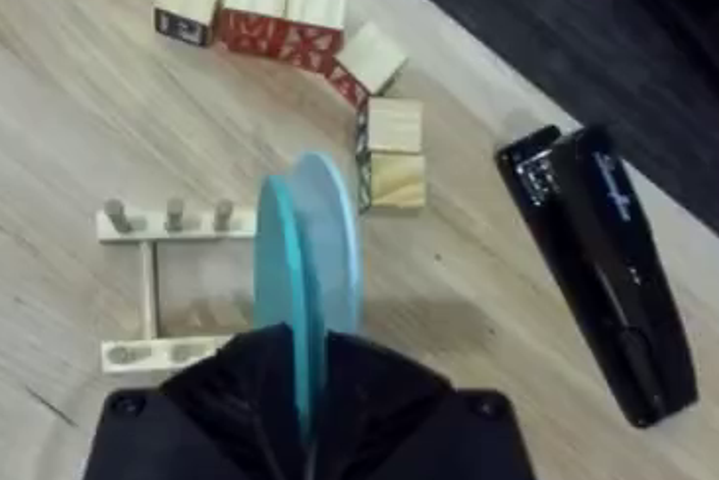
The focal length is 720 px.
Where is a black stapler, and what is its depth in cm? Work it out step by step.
Pixel: (564, 174)
Edges: (542, 128), (683, 407)
Size in the image = √((683 − 542)² + (407 − 128)²) = 313 px
Real size ≈ 17.6 cm
Depth = focal length × real size / size in the image = 720 × 17.6 / 313 = 40.5 cm
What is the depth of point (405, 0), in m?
0.424
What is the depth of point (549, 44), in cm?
140.1
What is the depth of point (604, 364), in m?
0.424
